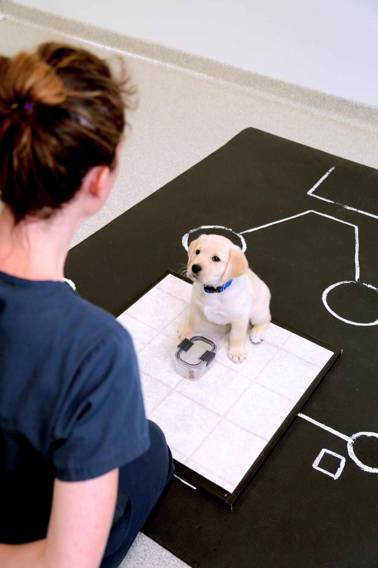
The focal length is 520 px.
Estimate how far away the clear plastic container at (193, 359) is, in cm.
153.0
